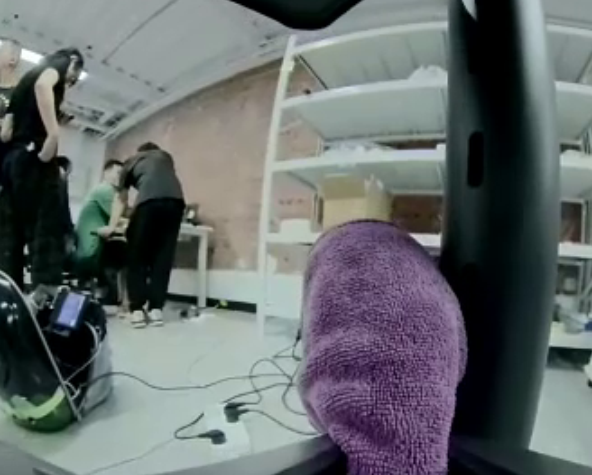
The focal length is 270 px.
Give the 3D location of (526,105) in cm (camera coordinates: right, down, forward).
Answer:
(8.1, -5.7, 7.8)

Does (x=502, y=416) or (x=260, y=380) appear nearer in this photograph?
(x=502, y=416)

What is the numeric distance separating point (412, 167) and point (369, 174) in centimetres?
28.6

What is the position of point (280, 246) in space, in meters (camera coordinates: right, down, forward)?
(-0.135, 0.077, 2.496)

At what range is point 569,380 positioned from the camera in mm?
635

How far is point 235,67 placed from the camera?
3.212m

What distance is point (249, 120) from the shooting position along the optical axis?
293.3 cm

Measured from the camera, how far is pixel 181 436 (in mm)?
611

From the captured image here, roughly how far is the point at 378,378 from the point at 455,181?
0.264ft

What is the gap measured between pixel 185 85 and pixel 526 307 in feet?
14.881

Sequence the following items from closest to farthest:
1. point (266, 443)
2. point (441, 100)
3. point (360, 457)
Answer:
point (360, 457) < point (266, 443) < point (441, 100)

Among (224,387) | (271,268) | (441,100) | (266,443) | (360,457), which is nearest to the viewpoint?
(360,457)

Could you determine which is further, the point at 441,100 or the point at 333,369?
the point at 441,100

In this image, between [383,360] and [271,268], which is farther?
[271,268]

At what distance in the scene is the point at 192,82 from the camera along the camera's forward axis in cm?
368.8

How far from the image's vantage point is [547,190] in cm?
7.4

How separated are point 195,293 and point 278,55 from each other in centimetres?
259.4

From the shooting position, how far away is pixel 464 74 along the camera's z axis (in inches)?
3.81

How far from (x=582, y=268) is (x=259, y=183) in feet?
8.932

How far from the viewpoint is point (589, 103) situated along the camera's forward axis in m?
0.861

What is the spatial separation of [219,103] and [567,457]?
3.928 m

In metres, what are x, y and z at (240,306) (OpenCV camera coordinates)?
(-0.536, 0.626, 2.645)

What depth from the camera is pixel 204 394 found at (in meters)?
0.861
